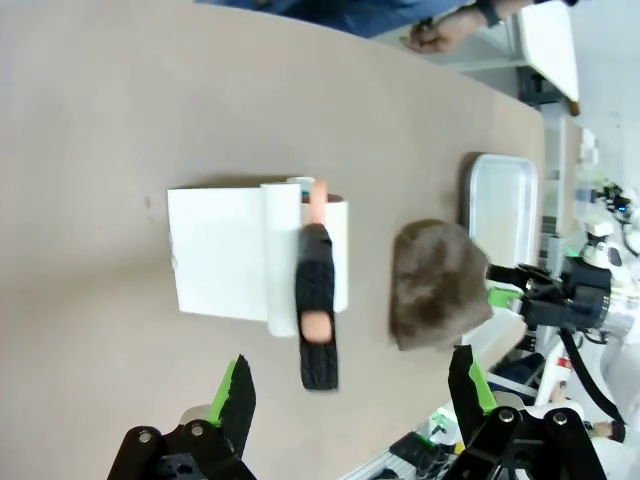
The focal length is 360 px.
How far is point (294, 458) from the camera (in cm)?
40.4
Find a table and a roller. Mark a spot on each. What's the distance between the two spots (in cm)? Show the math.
Table: pixel (150, 100), depth ≈ 24.7 cm
Roller: pixel (314, 290), depth ≈ 18.3 cm
Gap in the image plane ≈ 18.8 cm
Depth gap = 24.7 - 18.3 = 6.4 cm
Straight-line distance = √(gap in the image plane² + depth gap²) = √(18.8² + 6.4²) = 19.9 cm
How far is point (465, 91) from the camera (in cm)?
51.1
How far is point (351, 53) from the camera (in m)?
0.360
